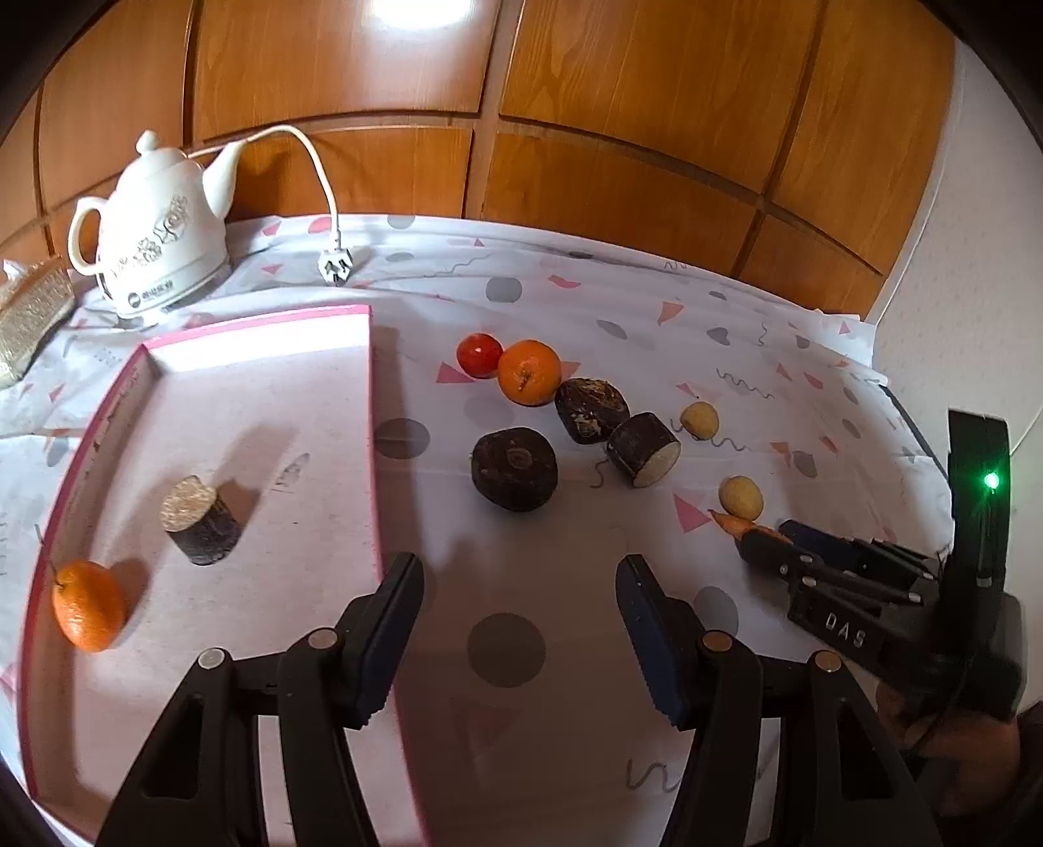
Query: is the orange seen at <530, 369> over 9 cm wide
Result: no
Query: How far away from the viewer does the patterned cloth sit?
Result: 12.5 cm
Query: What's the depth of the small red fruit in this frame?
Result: 24.4 cm
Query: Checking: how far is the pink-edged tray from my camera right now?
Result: 20.2 cm
